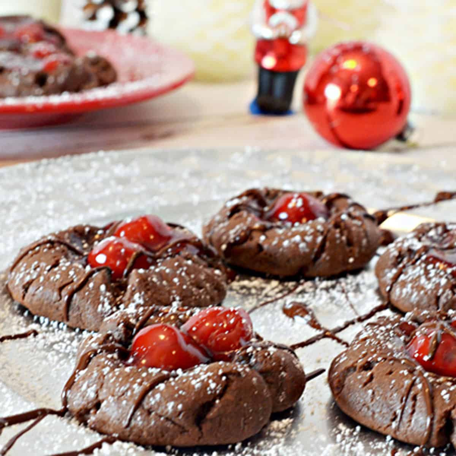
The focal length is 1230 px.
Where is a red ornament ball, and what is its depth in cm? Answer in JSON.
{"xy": [357, 95], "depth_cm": 49.6}
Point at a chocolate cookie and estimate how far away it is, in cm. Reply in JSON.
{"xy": [179, 390], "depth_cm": 30.1}
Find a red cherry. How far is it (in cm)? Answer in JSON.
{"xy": [165, 349], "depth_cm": 30.9}
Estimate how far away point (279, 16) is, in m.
0.54
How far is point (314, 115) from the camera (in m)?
0.52
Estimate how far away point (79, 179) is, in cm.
45.9
